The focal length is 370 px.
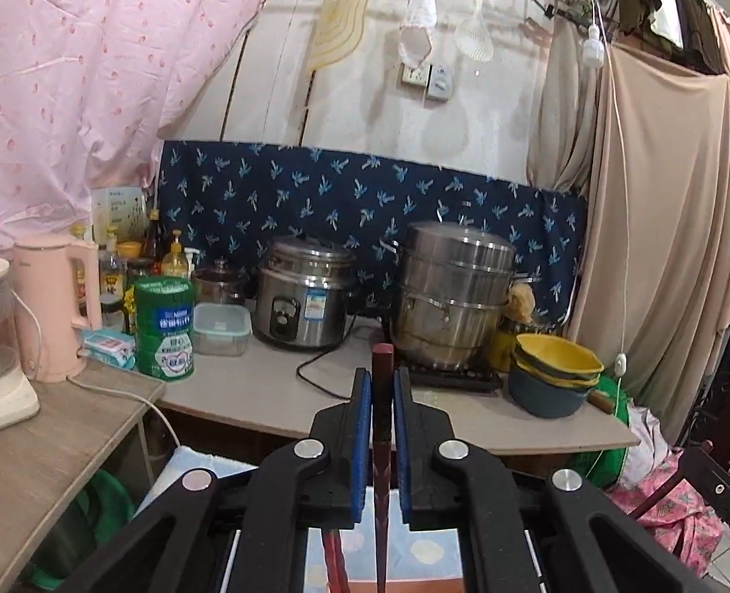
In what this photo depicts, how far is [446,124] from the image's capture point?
3.723 feet

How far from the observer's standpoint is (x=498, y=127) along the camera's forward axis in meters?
1.142

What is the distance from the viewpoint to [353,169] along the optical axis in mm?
1054

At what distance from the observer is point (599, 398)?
824 millimetres

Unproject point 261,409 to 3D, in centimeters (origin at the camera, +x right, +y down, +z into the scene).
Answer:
(-19.2, 21.0, 63.8)

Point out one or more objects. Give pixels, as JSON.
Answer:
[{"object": "dark red wooden chopstick", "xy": [381, 491]}]

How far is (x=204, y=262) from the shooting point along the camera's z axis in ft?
3.650

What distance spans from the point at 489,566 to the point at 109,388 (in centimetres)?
67.5

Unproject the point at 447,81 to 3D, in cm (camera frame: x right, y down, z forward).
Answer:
(27.5, -73.0, 106.8)

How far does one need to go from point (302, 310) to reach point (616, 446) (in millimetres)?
824

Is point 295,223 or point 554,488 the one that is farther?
point 295,223

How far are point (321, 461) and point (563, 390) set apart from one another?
794 millimetres

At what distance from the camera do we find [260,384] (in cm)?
72.3

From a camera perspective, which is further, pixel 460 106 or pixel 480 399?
pixel 460 106

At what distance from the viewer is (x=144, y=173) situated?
0.996 meters

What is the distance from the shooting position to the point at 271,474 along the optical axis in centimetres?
7.2

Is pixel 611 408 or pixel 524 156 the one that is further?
pixel 524 156

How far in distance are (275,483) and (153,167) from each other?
49.80 inches
